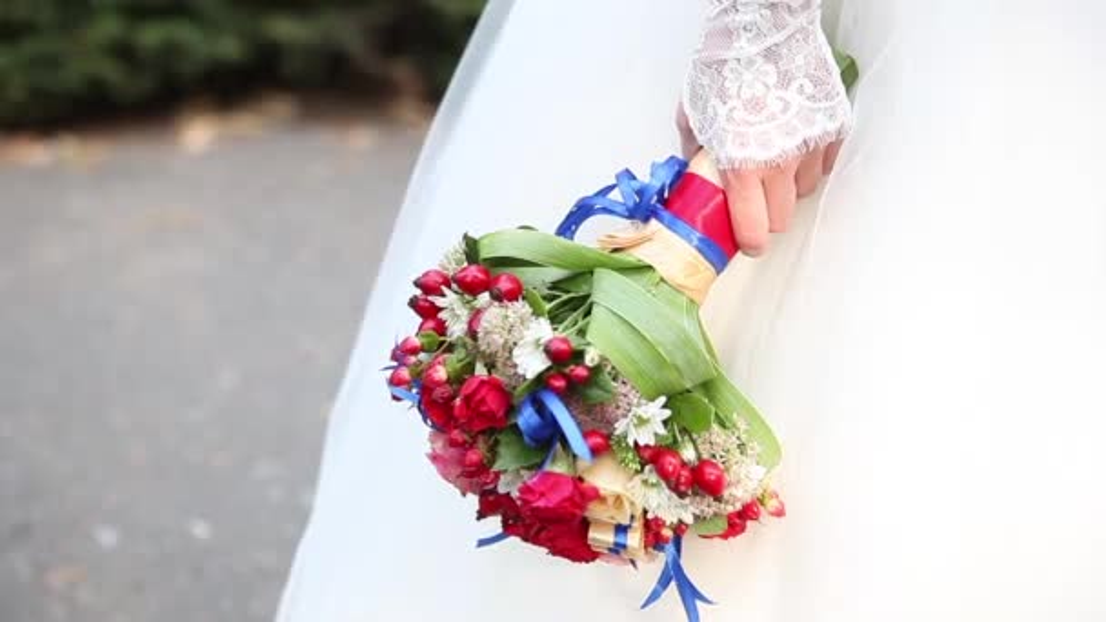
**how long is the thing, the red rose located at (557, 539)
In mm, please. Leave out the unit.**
56

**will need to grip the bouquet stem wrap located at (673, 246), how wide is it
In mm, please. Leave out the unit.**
50

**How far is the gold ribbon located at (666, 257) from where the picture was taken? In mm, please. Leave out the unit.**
1155

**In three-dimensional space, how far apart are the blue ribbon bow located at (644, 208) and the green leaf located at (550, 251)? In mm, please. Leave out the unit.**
63

